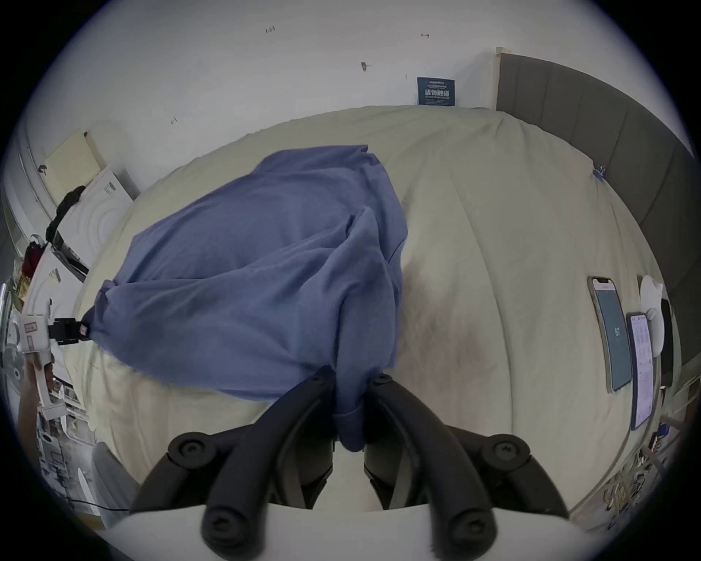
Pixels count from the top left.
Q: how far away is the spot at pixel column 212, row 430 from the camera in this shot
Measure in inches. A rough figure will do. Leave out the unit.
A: 5
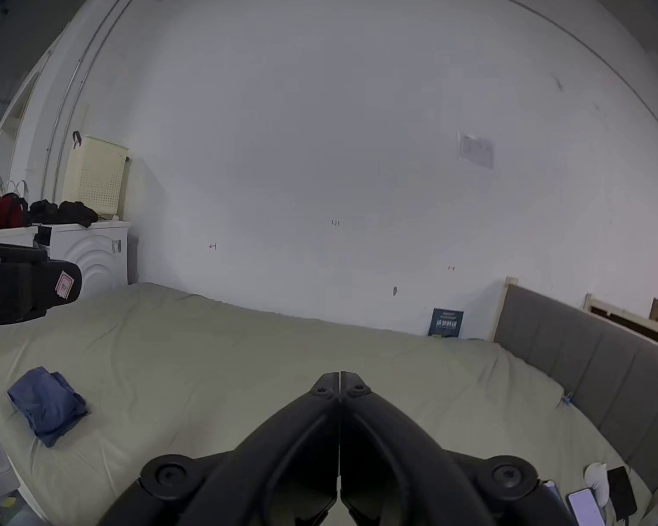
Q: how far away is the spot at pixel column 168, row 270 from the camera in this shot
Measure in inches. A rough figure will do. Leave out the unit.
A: 52
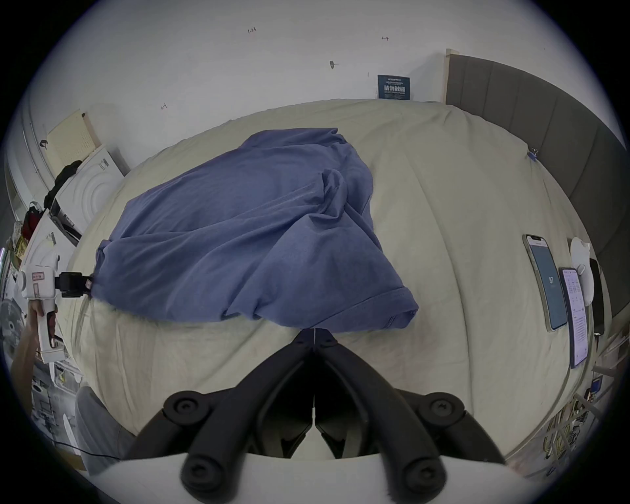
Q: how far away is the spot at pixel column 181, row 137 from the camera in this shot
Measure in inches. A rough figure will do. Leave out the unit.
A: 33
